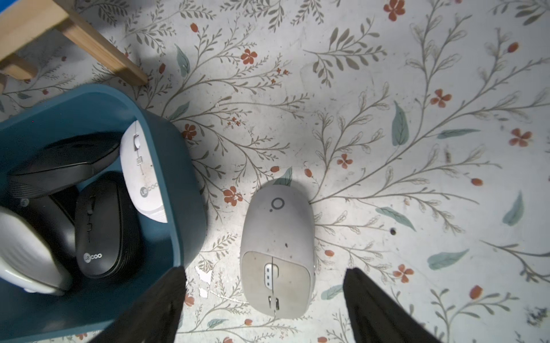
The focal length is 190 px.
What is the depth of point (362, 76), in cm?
16.8
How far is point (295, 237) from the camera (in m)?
0.148
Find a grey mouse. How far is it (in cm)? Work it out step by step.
Location: (278, 255)
Opposite edges: (240, 251), (314, 251)
Size in pixels = 314 - 240 = 74 px
Physical size: about 6.0 cm
Distance from the camera = focal length * physical size / size in pixels = 190 * 6.0 / 74 = 15.4 cm
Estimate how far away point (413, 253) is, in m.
0.166
